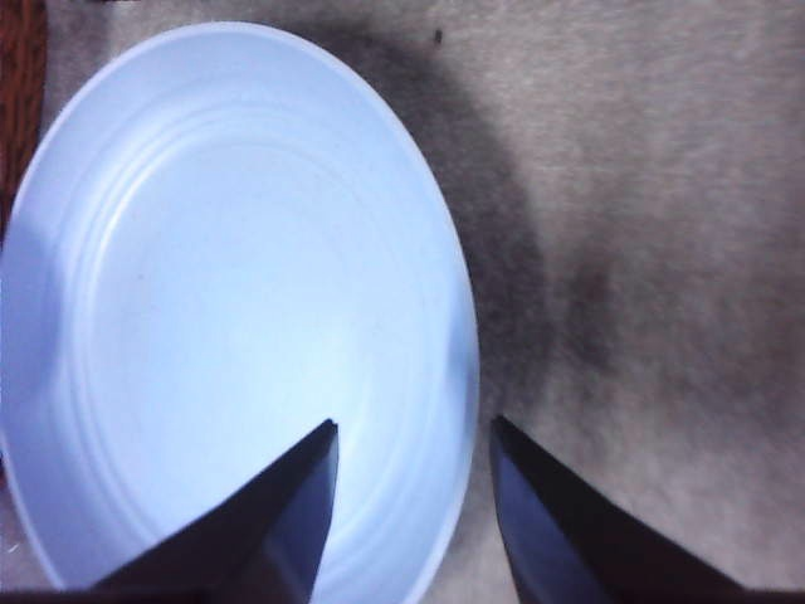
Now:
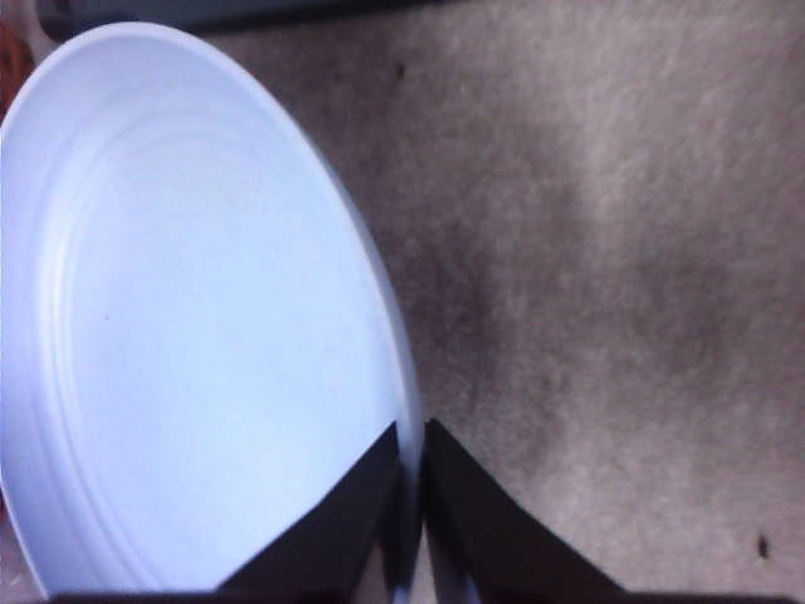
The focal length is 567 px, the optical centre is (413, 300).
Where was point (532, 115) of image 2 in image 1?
[587, 92]
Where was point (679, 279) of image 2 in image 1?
[749, 289]
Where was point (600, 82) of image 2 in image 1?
[670, 58]
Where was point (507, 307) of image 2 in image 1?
[545, 308]
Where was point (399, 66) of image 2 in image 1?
[437, 31]
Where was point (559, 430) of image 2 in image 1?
[596, 450]
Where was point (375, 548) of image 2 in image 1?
on the gripper
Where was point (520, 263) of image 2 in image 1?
[562, 260]
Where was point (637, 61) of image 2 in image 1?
[714, 35]
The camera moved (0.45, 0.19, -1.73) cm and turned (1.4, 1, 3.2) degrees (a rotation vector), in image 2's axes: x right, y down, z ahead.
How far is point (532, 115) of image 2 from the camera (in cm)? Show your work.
In image 1: (587, 92)
Lens distortion: small
With the camera's turn undone = (587, 92) rotated by (-1.4, -1, -3.2) degrees = (563, 100)
Shift in x = 563 - 532 = 31 px
Pixels from centre = 563 - 413 = 150 px
Depth = (focal length · move right - pixels from centre · move ahead) / shift = (567 · 0.45 - 150 · (-1.73)) / 31 = (255.15 - (-259.5)) / 31 = 514.65 / 31 = 16.6 cm
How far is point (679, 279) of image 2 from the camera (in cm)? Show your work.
In image 1: (749, 289)
Lens distortion: small
With the camera's turn undone = (749, 289) rotated by (-1.4, -1, -3.2) degrees = (735, 285)
Shift in x = 735 - 679 = 56 px
Pixels from centre = 735 - 413 = 322 px
Depth = (focal length · move right - pixels from centre · move ahead) / shift = (567 · 0.45 - 322 · (-1.73)) / 56 = (255.15 - (-557.06)) / 56 = 812.21 / 56 = 14.5 cm
